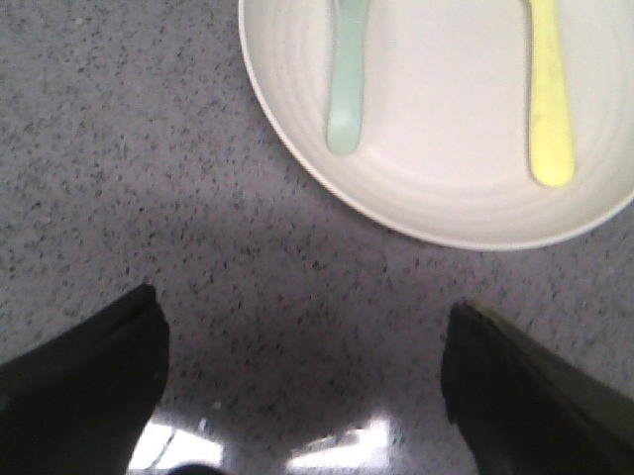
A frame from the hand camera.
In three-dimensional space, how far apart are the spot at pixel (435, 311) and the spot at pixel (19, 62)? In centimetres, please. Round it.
24 cm

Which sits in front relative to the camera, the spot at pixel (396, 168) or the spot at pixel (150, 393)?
the spot at pixel (150, 393)

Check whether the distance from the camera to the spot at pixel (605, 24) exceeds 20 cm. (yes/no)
yes

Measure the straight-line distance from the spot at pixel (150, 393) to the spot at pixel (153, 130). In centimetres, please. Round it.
17 cm

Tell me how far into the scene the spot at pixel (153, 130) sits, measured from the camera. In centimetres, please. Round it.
24 cm

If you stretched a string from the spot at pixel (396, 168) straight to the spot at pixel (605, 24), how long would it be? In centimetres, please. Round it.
15 cm

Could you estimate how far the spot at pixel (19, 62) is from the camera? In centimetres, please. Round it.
24 cm

